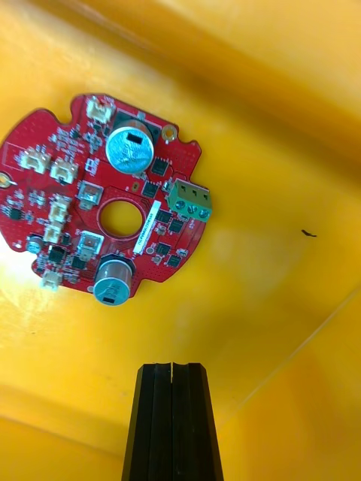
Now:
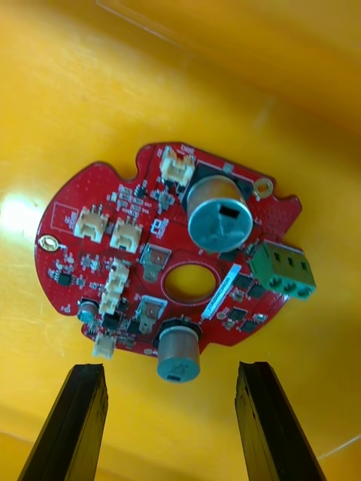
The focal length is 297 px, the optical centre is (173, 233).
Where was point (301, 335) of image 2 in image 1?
[218, 269]
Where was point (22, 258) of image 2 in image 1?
out of view
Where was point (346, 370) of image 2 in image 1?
[258, 302]
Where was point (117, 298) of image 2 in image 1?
[59, 227]
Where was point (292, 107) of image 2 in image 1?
[187, 72]
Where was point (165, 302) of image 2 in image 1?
[102, 237]
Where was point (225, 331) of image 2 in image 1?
[155, 267]
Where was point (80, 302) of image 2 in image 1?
[29, 237]
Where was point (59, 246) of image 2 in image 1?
[10, 183]
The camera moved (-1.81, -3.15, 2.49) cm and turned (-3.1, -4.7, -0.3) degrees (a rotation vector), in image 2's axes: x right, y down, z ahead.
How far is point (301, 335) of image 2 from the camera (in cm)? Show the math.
In image 1: (218, 269)
Lens distortion: small
Corrected for the turn = (218, 269) rotated by (3.1, 4.7, 0.3) degrees = (243, 254)
Shift in y = 254 - 335 = -81 px
Pixels from centre = 254 - 233 = 21 px
Depth = (focal length * move down - pixels from centre * move ahead) / shift = (297 * (-3.15) - 21 * 2.49) / (-81) = (-935.55 - 52.29) / (-81) = -987.84 / (-81) = 12.2 cm
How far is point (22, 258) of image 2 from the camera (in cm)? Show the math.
In image 1: out of view, so can't triangulate
Depth by eye: about 11.7 cm
